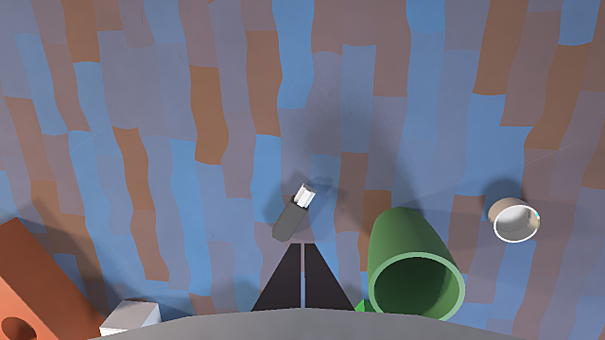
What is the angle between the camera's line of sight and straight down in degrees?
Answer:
22
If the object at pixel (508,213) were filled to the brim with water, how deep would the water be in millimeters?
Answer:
11
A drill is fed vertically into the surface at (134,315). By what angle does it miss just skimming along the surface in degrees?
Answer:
0
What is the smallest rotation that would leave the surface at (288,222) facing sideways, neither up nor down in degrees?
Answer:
90
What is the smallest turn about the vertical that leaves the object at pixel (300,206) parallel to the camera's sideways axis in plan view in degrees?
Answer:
61
